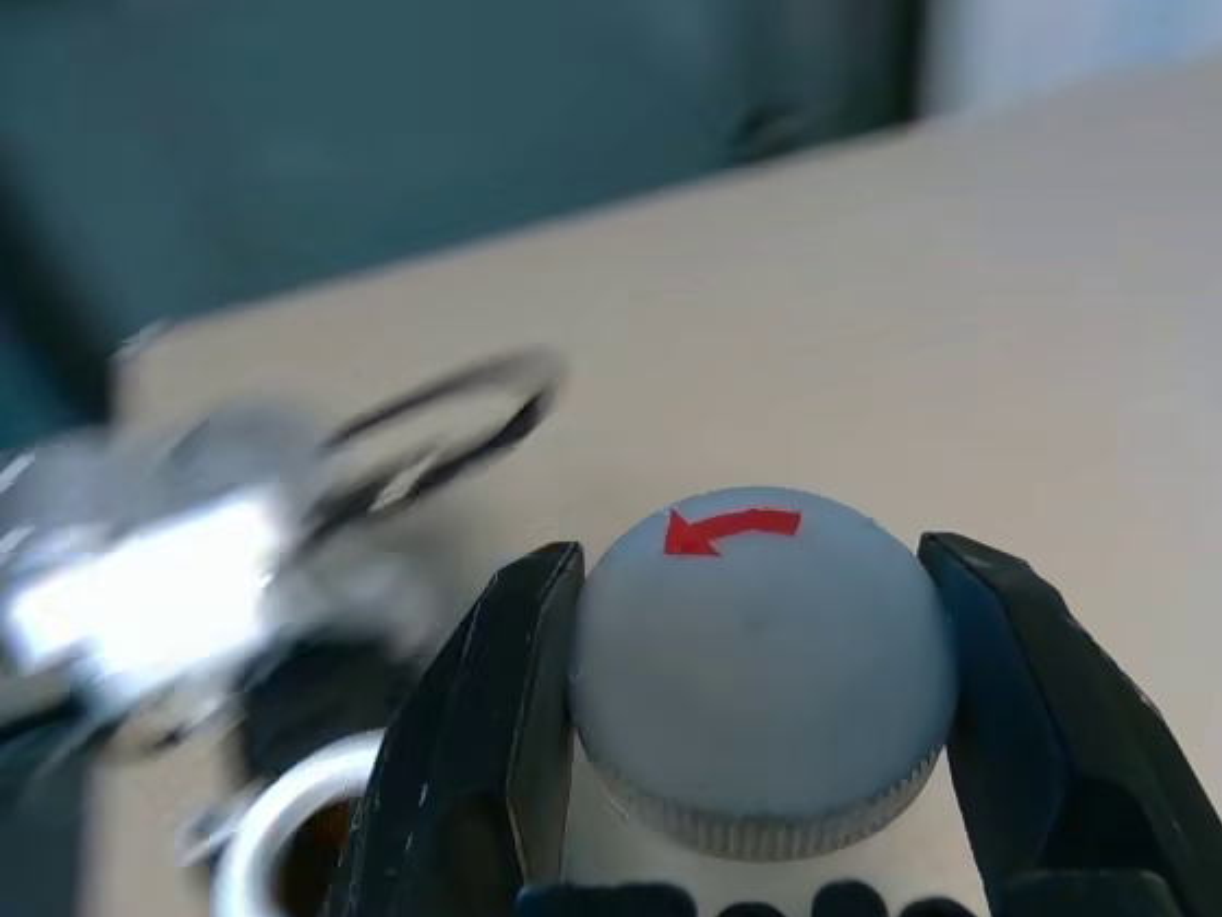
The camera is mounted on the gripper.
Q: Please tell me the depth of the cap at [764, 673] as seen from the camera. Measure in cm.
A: 10.3
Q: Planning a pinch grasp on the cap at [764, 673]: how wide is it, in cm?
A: 4.7
